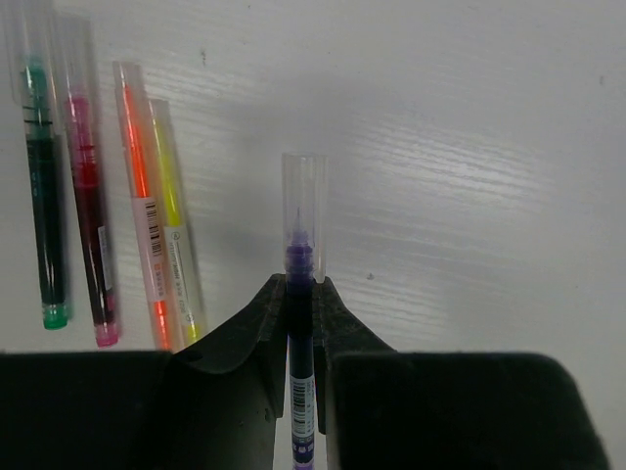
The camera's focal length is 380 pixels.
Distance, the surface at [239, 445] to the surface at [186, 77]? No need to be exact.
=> roughly 6 in
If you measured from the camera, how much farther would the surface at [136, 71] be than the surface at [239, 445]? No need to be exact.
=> roughly 4 in
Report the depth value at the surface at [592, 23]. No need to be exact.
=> roughly 7 in
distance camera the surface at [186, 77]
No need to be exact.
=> roughly 6 in
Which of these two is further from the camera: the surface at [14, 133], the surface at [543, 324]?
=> the surface at [543, 324]
